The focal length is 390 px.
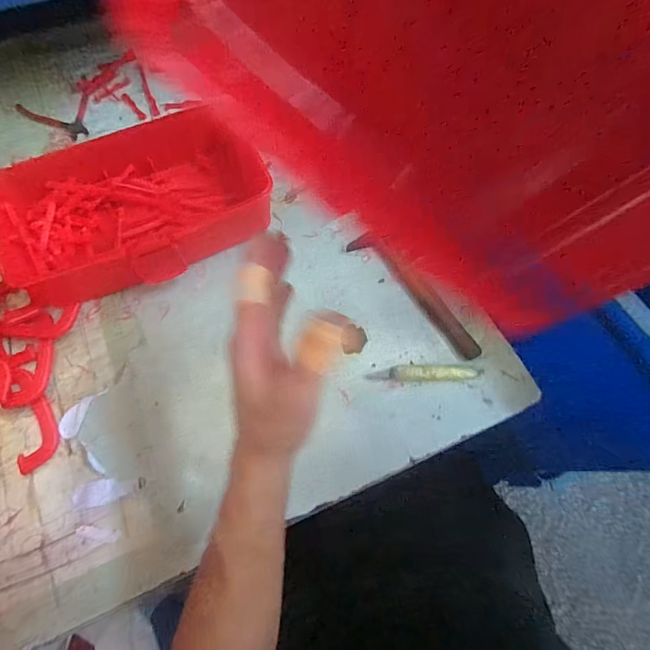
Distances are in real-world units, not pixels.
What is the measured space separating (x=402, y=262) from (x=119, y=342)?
0.397 metres

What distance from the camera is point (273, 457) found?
24.0cm

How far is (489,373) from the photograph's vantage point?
0.495 m

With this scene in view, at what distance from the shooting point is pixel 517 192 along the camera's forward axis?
1.431 ft

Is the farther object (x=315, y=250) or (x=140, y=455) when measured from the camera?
(x=315, y=250)

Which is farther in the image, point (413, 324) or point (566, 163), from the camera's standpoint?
point (413, 324)

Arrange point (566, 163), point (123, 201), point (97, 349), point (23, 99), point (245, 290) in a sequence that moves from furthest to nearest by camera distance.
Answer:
point (23, 99) > point (123, 201) > point (97, 349) > point (566, 163) > point (245, 290)

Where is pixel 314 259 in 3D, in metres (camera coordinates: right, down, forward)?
(-0.016, -0.094, 0.561)

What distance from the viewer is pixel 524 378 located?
50.2 centimetres

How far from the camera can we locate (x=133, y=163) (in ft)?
1.897

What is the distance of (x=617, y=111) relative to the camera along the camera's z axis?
13.39 inches

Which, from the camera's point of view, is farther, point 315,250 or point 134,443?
point 315,250

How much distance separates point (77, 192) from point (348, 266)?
40.3cm

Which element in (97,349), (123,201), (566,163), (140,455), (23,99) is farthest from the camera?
(23,99)

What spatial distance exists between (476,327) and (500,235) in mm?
119

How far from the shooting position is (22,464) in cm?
43.4

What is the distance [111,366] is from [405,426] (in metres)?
0.383

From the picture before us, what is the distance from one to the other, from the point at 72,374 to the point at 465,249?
0.527 metres

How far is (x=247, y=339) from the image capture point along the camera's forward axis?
240 millimetres

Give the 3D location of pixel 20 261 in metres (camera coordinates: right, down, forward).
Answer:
(-0.390, -0.081, 0.471)

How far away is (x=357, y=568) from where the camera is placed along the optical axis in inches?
20.35

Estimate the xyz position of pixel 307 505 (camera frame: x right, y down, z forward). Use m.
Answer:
(-0.021, 0.206, 0.436)

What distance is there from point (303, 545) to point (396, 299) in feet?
1.176
